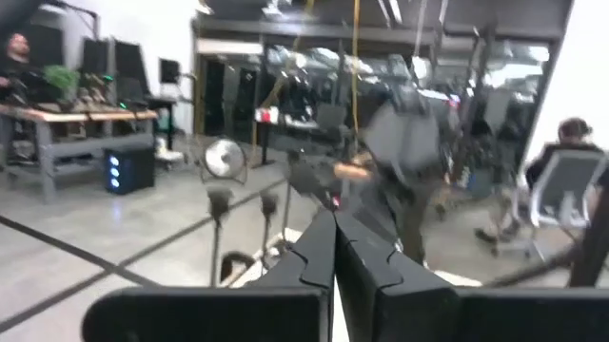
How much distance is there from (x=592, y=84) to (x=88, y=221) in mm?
4763

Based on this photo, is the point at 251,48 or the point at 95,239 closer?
the point at 95,239

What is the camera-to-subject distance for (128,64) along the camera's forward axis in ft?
10.686

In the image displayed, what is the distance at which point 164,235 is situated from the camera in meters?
2.458

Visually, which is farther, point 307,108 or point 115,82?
point 307,108

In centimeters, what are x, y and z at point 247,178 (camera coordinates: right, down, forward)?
(-75.9, 6.1, 398.1)

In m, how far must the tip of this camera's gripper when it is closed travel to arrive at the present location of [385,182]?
0.224

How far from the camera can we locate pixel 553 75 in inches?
120.53

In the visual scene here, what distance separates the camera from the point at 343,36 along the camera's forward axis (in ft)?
12.811

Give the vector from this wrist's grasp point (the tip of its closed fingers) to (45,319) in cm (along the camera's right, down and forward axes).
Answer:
(-135.3, 73.4, 145.7)

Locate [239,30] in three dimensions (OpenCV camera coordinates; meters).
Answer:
(-0.960, -2.033, 4.364)

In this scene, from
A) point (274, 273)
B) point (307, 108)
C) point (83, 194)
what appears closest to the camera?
point (274, 273)

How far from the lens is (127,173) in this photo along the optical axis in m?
3.129

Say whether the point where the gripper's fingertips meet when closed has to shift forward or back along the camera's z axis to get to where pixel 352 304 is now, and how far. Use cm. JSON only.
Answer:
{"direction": "back", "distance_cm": 3.1}

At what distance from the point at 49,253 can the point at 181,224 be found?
0.891 meters

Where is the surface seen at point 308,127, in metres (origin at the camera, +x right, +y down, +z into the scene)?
(0.027, -0.624, 4.216)

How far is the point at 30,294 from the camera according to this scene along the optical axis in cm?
169.9

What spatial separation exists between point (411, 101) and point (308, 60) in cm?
404.4

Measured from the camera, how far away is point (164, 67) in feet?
12.762

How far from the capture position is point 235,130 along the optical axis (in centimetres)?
457.7

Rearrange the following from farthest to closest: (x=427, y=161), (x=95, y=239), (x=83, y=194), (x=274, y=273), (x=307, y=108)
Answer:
(x=307, y=108), (x=83, y=194), (x=95, y=239), (x=427, y=161), (x=274, y=273)

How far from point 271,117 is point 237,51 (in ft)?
3.583

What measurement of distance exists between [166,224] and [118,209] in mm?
546

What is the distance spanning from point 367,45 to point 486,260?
2.752 m

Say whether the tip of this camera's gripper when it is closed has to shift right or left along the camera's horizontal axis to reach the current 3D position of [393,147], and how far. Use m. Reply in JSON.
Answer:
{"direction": "right", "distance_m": 0.073}

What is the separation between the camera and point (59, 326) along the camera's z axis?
5.034ft

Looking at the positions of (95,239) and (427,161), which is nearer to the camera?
(427,161)
